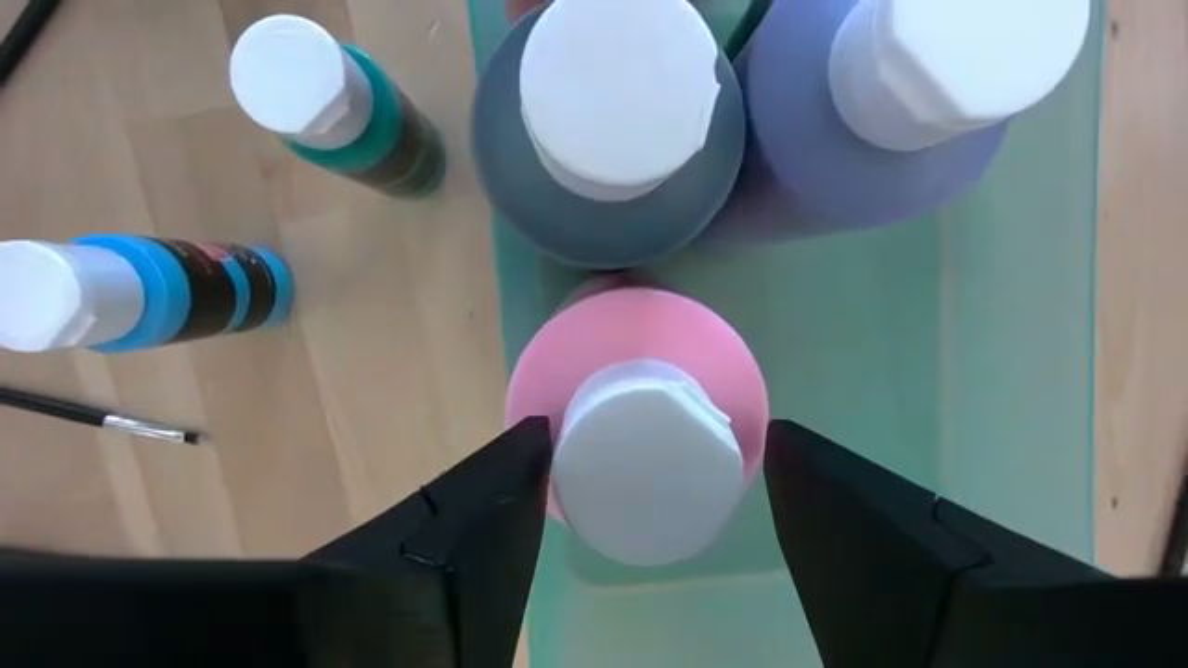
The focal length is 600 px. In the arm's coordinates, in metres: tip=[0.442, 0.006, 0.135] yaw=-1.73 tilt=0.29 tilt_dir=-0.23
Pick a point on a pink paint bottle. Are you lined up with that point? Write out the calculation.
Pink paint bottle: pixel (637, 401)
Where the gripper would land: (655, 444)
Error right in the image ≈ -0.005 m
Error up in the image ≈ 0.012 m
Image right, in the arm's axes = (cos(yaw), sin(yaw)) = (cos(-1.73), sin(-1.73)) = (-0.159, -0.987)
Image up, in the arm's axes = (-sin(yaw), cos(yaw)) = (0.987, -0.159)
Move = error right · image right + error up · image up = -0.005 · (-0.159, -0.987) + 0.012 · (0.987, -0.159) = (0.013, 0.003) m
New position = tip + move = (0.442, 0.006) + (0.013, 0.003) = (0.455, 0.009) m
Length of the move = √(0.013² + 0.003²) = 0.013 m
Lined up (within 0.02 m)? 0.013 < 0.02, so yes
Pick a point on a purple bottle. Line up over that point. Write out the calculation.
Purple bottle: pixel (873, 128)
Where the gripper would land: (655, 444)
Error right in the image ≈ 0.034 m
Error up in the image ≈ 0.053 m
Image right, in the arm's axes = (cos(yaw), sin(yaw)) = (cos(-1.73), sin(-1.73)) = (-0.159, -0.987)
Image up, in the arm's axes = (-sin(yaw), cos(yaw)) = (0.987, -0.159)
Move = error right · image right + error up · image up = 0.034 · (-0.159, -0.987) + 0.053 · (0.987, -0.159) = (0.047, -0.042) m
New position = tip + move = (0.442, 0.006) + (0.047, -0.042) = (0.489, -0.036) m
Length of the move = √(0.047² + (-0.042)²) = 0.063 m
Already lined up (within 0.02 m)? 0.063 ≥ 0.02, so no
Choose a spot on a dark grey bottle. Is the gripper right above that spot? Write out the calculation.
Dark grey bottle: pixel (607, 158)
Where the gripper would land: (655, 444)
Error right in the image ≈ -0.009 m
Error up in the image ≈ 0.044 m
Image right, in the arm's axes = (cos(yaw), sin(yaw)) = (cos(-1.73), sin(-1.73)) = (-0.159, -0.987)
Image up, in the arm's axes = (-sin(yaw), cos(yaw)) = (0.987, -0.159)
Move = error right · image right + error up · image up = -0.009 · (-0.159, -0.987) + 0.044 · (0.987, -0.159) = (0.045, 0.002) m
New position = tip + move = (0.442, 0.006) + (0.045, 0.002) = (0.487, 0.008) m
Length of the move = √(0.045² + 0.002²) = 0.045 m
Lined up (within 0.02 m)? 0.045 ≥ 0.02, so no
